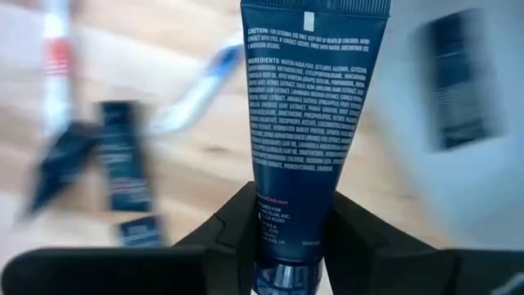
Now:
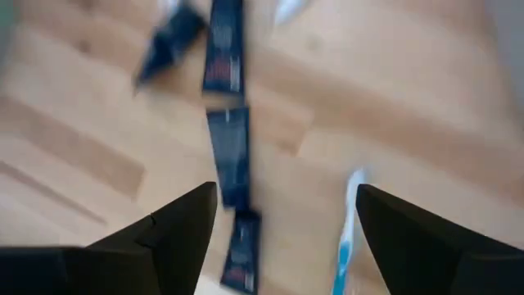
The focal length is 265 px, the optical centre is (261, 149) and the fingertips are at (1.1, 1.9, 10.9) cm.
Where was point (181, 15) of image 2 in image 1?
[70, 136]
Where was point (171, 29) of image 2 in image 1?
[61, 153]
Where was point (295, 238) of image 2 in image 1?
out of view
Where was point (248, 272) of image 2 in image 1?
out of view
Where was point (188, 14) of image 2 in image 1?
[78, 133]
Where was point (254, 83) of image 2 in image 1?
[162, 196]
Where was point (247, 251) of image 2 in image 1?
out of view
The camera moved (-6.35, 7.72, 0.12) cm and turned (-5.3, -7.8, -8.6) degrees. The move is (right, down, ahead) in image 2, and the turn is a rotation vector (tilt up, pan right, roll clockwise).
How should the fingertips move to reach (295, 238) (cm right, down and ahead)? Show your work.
Match in image 1: out of view, so can't triangulate
Depth: about 27.9 cm
Right of the camera = (x - centre x) * depth / focal length = (295 - 261) * 27.9 / 265 = 3.6 cm
Down from the camera = (y - centre y) * depth / focal length = (238 - 149) * 27.9 / 265 = 9.4 cm
From the fingertips = (right, down, depth) - fingertips = (3.6, 9.4, 27.9) - (1.1, 1.9, 10.9) = (2.5, 7.5, 17.0) cm
Would closing now pinch that exact spot? no
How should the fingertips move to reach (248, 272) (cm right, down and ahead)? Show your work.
Match in image 1: out of view, so can't triangulate
Depth: about 28.4 cm
Right of the camera = (x - centre x) * depth / focal length = (248 - 261) * 28.4 / 265 = -1.4 cm
Down from the camera = (y - centre y) * depth / focal length = (272 - 149) * 28.4 / 265 = 13.2 cm
From the fingertips = (right, down, depth) - fingertips = (-1.4, 13.2, 28.4) - (1.1, 1.9, 10.9) = (-2.5, 11.3, 17.5) cm
Would closing now pinch that exact spot? no
